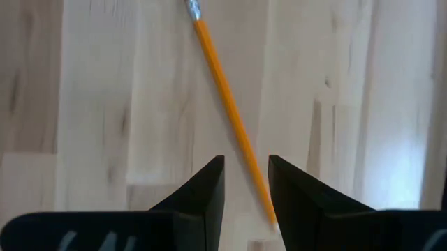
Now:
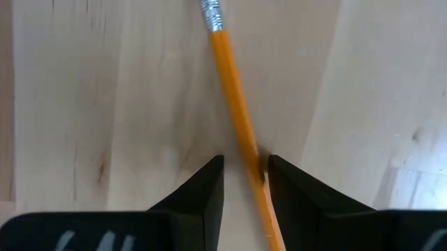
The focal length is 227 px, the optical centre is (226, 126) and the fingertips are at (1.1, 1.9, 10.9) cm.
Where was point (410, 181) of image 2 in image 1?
[330, 112]
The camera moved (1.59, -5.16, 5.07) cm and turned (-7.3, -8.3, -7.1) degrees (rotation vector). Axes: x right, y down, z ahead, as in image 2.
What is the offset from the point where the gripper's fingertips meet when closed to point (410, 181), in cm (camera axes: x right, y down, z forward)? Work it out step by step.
Same point in image 1: (330, 112)
Lens distortion: small
Without the rotation = (330, 112) rotated by (7.3, 8.3, 7.1) degrees = (378, 97)
Disparity in y = 97 - 181 = -84 px
Pixels from centre = 97 - 126 = -29 px
Depth = (focal length × move down - pixels from centre × move ahead) / disparity = (227 × (-5.16) - (-29) × 5.07) / (-84) = (-1171.32 - (-147.03)) / (-84) = -1024.29 / (-84) = 12.2 cm
Right of the camera ≈ 10.1 cm
Down from the camera ≈ 3.0 cm
From the fingertips = (right, down, depth) - fingertips = (10.1, 3.0, 12.2) - (1.1, 1.9, 10.9) = (9.0, 1.1, 1.3) cm
If I closed now, would that point be between the fingertips? no
